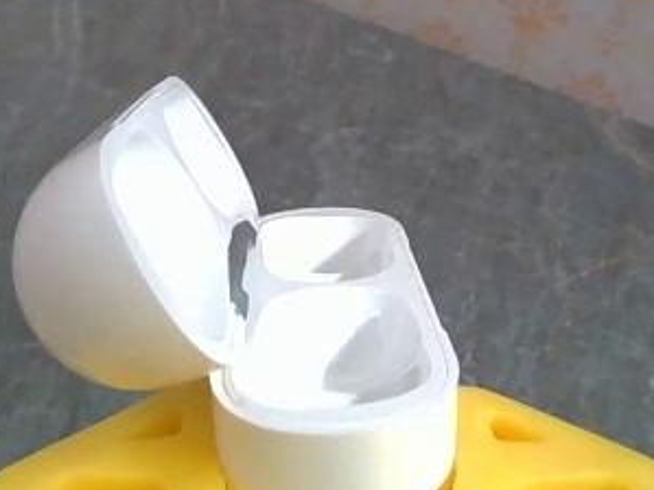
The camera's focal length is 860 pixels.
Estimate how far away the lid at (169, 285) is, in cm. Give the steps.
True size ≈ 2.1 cm
Edges: (70, 153), (226, 361)
Apparent size = √((226 − 70)² + (361 − 153)²) = 260 px
Distance = focal length × true size ÷ apparent size = 860 × 2.1 ÷ 260 = 6.9 cm
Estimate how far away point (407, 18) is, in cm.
78.1
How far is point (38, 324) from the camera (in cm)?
6.8
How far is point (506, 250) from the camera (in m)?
0.524
